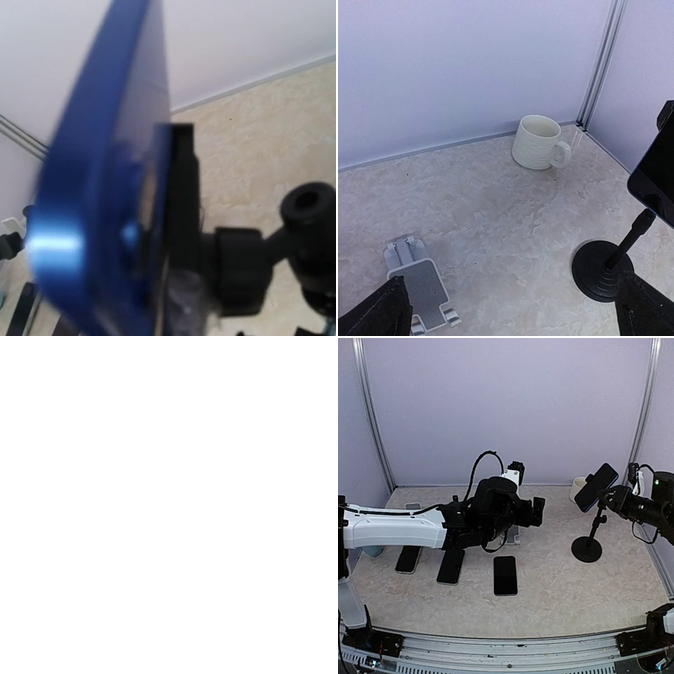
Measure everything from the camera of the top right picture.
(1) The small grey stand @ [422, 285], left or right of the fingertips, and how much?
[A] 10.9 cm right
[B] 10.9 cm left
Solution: [B]
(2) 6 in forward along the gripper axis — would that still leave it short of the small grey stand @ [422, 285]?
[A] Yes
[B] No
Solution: [B]
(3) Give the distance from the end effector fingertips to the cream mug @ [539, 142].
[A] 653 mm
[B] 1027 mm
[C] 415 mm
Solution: [C]
